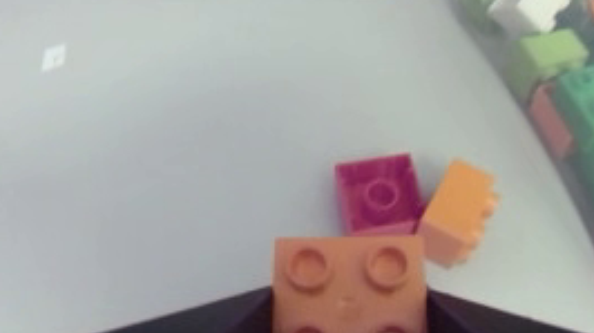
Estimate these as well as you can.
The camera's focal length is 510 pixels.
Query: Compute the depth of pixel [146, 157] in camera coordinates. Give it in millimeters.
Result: Along the camera's viewing axis, pixel [146, 157] is 240 mm out.
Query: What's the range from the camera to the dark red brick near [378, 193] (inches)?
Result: The distance from the camera to the dark red brick near [378, 193] is 7.9 in.
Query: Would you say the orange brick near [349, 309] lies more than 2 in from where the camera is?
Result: yes
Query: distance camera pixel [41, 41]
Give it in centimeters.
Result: The distance from the camera to pixel [41, 41] is 29.3 cm.
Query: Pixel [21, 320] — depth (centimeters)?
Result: The camera is separated from pixel [21, 320] by 19.9 cm.
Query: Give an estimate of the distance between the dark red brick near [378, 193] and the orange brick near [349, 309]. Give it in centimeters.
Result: The distance separating the dark red brick near [378, 193] and the orange brick near [349, 309] is roughly 11.2 cm.
